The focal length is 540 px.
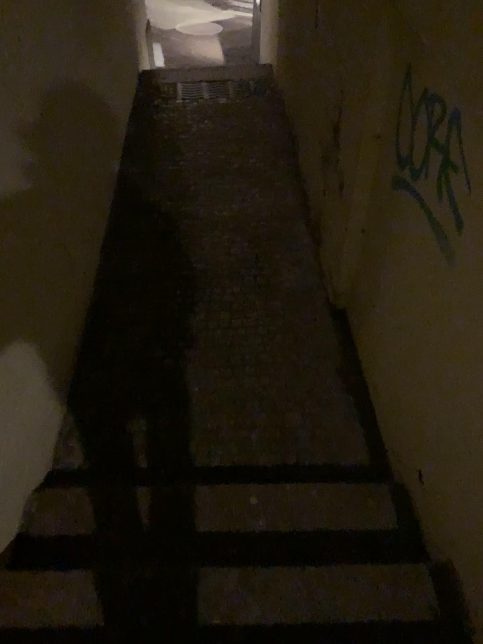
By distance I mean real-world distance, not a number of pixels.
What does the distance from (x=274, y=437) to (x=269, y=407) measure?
0.52 ft

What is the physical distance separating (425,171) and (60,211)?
162 cm

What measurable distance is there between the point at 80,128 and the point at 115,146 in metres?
1.09

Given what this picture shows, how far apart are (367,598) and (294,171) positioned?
2.97 metres

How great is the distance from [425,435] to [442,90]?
102 cm

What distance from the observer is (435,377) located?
1631mm

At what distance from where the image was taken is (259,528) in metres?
1.84

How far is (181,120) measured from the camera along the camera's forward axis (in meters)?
4.54

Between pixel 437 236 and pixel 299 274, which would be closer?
pixel 437 236

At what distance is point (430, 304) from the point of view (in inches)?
64.6

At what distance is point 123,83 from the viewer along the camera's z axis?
4.39 meters

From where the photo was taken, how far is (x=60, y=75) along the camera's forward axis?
8.55ft

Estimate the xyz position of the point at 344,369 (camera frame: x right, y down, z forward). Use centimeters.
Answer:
(49, 26, 253)

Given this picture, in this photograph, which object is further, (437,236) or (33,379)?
(33,379)

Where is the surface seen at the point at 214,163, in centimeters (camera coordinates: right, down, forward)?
(-20, -112, 397)

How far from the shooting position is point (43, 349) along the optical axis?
213 cm

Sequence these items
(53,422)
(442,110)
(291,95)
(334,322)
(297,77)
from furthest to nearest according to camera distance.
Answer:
1. (291,95)
2. (297,77)
3. (334,322)
4. (53,422)
5. (442,110)

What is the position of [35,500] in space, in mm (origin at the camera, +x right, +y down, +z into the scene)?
(-751, 679, 1966)

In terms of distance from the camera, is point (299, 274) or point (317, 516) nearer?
point (317, 516)

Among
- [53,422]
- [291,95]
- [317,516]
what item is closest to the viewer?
[317,516]

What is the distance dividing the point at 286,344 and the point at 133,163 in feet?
6.98

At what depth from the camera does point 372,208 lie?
7.17 ft

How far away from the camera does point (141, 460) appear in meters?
2.19
